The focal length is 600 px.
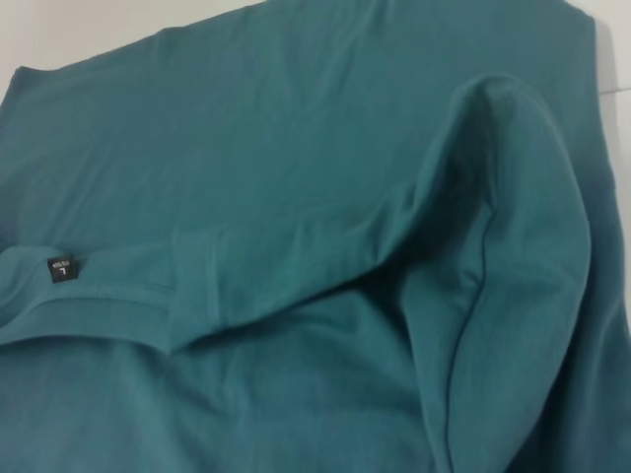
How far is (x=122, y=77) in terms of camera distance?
1.787ft

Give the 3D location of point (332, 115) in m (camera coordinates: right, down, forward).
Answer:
(0.008, -0.079, 0.385)

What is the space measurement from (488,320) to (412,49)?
0.717 ft

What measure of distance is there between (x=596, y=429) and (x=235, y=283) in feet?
0.594

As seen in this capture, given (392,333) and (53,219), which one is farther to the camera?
(53,219)

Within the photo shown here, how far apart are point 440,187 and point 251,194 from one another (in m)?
0.132

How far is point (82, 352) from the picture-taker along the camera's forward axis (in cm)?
33.4

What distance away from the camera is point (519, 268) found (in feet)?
0.825

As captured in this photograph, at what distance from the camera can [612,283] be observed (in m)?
0.238

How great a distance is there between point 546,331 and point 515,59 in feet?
0.608

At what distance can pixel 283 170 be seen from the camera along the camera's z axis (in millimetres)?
369

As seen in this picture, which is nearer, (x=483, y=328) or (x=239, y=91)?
(x=483, y=328)

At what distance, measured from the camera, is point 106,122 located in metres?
0.502

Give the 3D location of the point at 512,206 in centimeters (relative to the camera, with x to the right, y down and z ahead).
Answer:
(8.3, -1.4, 26.0)

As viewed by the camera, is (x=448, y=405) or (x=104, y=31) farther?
(x=104, y=31)

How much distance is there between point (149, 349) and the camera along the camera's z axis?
0.315 meters

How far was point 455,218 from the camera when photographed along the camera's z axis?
10.82 inches

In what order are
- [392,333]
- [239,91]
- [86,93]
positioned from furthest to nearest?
[86,93] → [239,91] → [392,333]

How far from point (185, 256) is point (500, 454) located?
211 mm

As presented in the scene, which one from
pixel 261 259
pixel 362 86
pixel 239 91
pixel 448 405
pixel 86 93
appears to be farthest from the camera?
pixel 86 93

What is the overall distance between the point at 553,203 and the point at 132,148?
32.4 cm

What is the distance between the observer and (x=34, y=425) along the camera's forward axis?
0.312 metres

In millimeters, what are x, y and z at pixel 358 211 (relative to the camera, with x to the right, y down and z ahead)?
(20, -15, 318)
